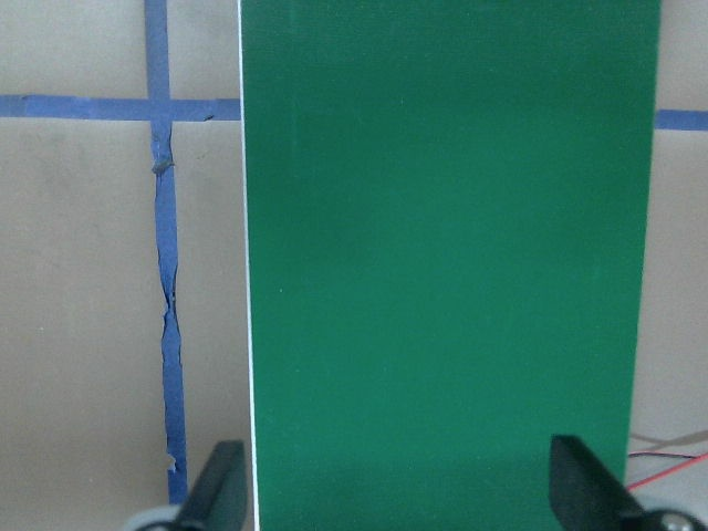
The actual distance between point x=48, y=278 and point x=451, y=495 is close to 8 inches.
The depth of point x=451, y=495 is 8 inches.
The camera's distance to point x=42, y=450 comes out to 10 inches.
In terms of distance to the camera, between point x=205, y=325 and point x=474, y=132 the larger belongs to point x=205, y=325.
From the viewpoint, point x=48, y=278 is farther than point x=537, y=388 by approximately 2 inches.
